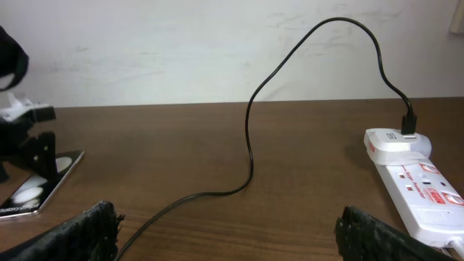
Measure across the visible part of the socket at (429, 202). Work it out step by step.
Physical size ≈ 10.2 cm
Edge pixels: (410, 164), (449, 242)
Size in pixels = √((449 - 410)² + (242 - 164)²) = 87 px
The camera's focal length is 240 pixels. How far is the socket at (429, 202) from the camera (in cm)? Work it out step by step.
Distance = focal length × physical size / size in pixels = 240 × 10.2 / 87 = 28.1 cm
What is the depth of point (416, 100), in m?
0.531
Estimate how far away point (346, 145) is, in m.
0.412
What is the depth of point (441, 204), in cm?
25.3
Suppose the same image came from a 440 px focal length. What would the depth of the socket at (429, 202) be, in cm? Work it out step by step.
Distance = focal length × physical size / size in pixels = 440 × 10.2 / 87 = 51.6 cm
